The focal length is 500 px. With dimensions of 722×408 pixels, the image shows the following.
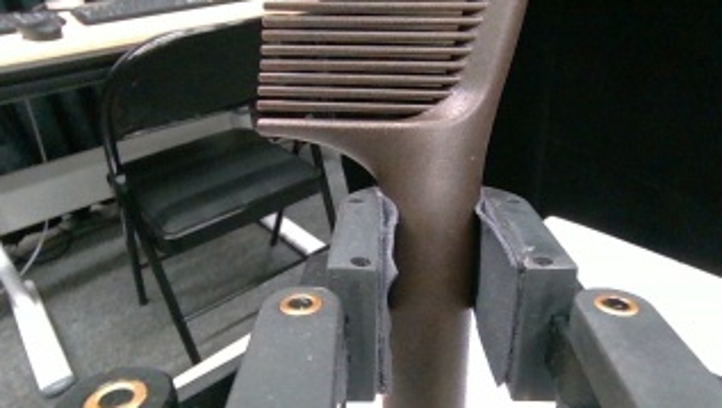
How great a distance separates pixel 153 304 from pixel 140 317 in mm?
57

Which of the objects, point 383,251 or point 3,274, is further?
point 3,274

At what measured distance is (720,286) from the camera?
0.38m

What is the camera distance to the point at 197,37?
0.83 m

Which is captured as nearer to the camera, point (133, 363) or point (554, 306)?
point (554, 306)

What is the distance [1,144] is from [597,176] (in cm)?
168.5

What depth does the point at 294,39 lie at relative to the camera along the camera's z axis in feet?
0.33

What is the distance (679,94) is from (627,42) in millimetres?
164

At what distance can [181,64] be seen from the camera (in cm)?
84.4

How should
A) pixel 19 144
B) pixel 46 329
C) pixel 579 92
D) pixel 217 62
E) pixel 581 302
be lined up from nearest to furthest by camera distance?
1. pixel 581 302
2. pixel 217 62
3. pixel 579 92
4. pixel 46 329
5. pixel 19 144

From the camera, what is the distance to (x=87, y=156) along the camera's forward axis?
55.60 inches

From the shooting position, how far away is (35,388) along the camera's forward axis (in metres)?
1.20

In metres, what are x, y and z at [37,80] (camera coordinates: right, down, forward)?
(-0.496, -0.188, 0.806)

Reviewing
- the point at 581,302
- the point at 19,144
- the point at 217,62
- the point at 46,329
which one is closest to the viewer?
the point at 581,302

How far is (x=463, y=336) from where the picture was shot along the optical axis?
10.6 centimetres

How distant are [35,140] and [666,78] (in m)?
1.73

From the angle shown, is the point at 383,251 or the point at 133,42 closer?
the point at 383,251

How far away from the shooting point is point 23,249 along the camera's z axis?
1.63m

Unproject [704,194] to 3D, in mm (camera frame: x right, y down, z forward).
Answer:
(714, -20, 973)

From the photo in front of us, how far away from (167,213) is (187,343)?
28.8 centimetres

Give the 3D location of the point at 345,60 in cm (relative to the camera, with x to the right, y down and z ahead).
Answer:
(-0.3, -2.8, 10.1)

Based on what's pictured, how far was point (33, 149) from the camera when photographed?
1.58 meters
